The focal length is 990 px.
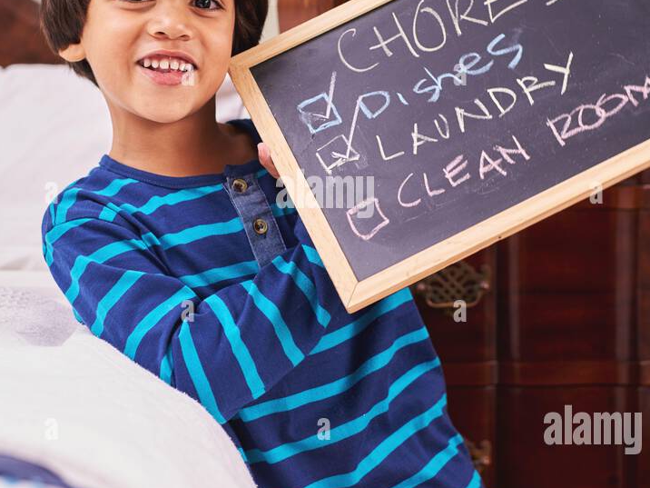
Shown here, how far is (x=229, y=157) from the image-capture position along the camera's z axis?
3.45ft

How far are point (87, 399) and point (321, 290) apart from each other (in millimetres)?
224

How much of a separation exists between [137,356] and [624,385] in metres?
0.92

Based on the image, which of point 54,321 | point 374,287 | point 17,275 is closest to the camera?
point 374,287

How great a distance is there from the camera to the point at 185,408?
81cm

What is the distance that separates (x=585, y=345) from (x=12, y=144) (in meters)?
0.97

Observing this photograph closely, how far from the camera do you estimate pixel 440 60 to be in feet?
3.24

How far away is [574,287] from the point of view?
1511 millimetres

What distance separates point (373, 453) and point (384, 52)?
1.32 feet

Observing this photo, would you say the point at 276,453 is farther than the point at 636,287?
No

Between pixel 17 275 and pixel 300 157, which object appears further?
pixel 17 275

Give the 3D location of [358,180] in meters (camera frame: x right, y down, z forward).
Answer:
(0.03, -0.06, 0.94)

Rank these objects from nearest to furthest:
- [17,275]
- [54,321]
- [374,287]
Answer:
[374,287], [54,321], [17,275]

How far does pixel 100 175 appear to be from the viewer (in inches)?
39.2

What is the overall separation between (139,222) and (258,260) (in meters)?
0.12

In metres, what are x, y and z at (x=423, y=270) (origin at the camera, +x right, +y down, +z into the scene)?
(0.09, 0.02, 0.89)

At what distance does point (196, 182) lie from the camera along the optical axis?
998 mm

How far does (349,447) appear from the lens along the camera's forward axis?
3.22ft

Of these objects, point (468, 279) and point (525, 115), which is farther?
point (468, 279)

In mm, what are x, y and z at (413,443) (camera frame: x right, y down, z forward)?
(91, 205, 1023)

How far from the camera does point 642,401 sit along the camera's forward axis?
1535mm

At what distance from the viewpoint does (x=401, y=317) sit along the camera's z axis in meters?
1.05

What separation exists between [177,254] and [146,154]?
0.39ft
